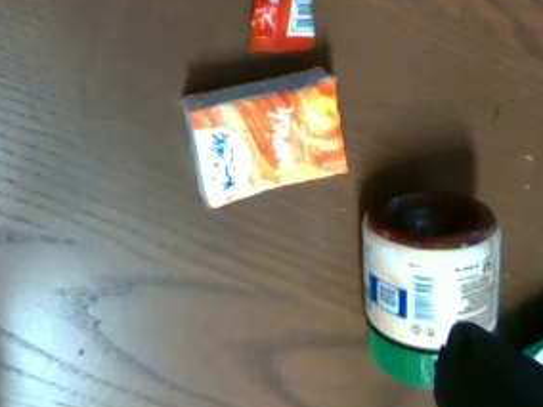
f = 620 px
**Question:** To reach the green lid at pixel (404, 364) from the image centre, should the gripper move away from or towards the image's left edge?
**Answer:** away from

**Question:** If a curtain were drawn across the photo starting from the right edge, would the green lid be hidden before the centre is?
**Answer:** yes

